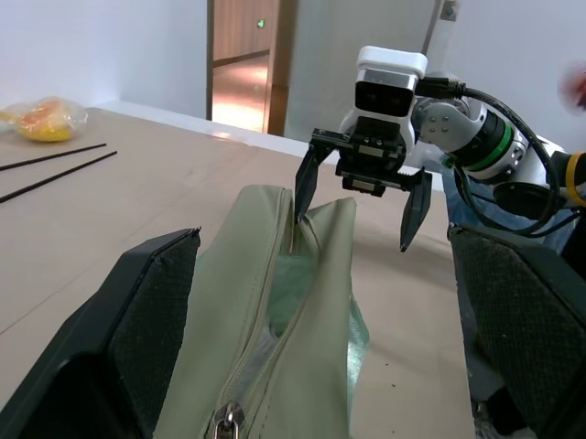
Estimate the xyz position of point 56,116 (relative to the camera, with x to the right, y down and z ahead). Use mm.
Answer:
(-406, -173, 591)

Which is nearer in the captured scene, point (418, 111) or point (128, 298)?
point (128, 298)

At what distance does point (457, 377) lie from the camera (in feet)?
1.019

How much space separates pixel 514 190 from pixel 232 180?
39.5 cm

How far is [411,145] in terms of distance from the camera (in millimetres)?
304

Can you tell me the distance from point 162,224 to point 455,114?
0.353 m

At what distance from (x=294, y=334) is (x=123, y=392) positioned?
0.602 ft

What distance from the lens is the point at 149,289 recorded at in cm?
7.0

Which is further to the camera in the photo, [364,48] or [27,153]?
[27,153]

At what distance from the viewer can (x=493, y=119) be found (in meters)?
0.341

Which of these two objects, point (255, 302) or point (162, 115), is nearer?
point (255, 302)

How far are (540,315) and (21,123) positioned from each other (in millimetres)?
728

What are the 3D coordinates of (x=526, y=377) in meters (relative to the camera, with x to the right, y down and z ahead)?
(0.045, 0.031, 0.069)

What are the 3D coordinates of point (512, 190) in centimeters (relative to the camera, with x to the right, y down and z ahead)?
(22.0, -2.9, 36.3)

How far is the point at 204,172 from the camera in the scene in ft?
1.953

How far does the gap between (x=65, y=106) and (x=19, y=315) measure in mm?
457

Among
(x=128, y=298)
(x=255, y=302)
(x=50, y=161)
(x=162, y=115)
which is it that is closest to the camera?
(x=128, y=298)

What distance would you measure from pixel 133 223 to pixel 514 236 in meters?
0.442

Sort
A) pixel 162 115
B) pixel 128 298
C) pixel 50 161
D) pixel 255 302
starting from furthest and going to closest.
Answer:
pixel 162 115, pixel 50 161, pixel 255 302, pixel 128 298

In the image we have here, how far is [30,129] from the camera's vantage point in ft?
1.881

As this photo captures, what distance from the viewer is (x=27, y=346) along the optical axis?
0.283 meters

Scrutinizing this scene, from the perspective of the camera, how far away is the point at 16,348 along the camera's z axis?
280 mm

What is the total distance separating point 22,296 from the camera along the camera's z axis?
0.324 m
